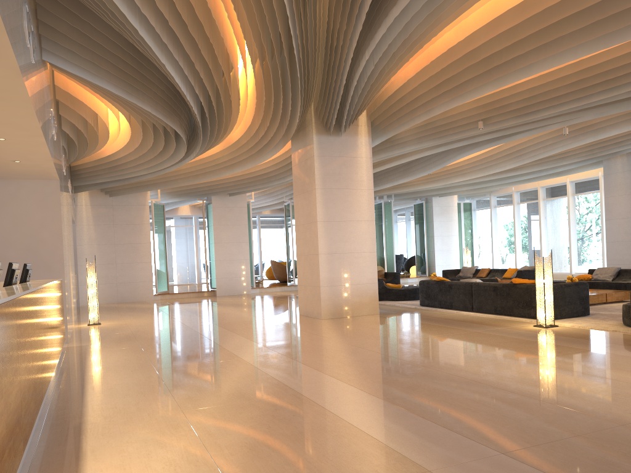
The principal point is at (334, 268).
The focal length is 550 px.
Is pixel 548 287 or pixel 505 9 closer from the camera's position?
pixel 505 9

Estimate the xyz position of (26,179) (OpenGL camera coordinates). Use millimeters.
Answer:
(-4763, 1371, -8460)

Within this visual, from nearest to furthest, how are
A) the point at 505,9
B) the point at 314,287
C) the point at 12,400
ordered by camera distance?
the point at 12,400 < the point at 505,9 < the point at 314,287

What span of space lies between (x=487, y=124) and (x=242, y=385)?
25.1 feet

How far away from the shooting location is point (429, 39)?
23.3 ft

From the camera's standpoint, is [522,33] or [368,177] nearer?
[522,33]

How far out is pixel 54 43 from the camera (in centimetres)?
607

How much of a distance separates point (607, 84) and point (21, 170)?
877 cm

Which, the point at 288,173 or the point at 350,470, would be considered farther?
the point at 288,173

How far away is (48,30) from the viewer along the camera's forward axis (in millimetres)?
5864

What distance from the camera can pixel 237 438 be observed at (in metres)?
3.63

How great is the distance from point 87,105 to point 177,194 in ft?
34.6

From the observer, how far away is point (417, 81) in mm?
8621

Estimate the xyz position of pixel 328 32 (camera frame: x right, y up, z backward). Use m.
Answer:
(-0.07, 2.98, -6.90)

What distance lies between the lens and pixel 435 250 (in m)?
22.9

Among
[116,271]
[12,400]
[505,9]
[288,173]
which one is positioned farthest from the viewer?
[116,271]

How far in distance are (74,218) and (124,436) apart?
14870mm

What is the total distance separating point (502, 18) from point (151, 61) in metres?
4.73

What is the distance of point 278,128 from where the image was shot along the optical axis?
11.0 m

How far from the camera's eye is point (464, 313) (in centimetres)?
1033

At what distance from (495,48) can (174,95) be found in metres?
5.01

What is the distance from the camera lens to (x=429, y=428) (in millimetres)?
3653

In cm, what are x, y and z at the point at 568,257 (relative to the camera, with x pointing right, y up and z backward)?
(851, 37, -1986)
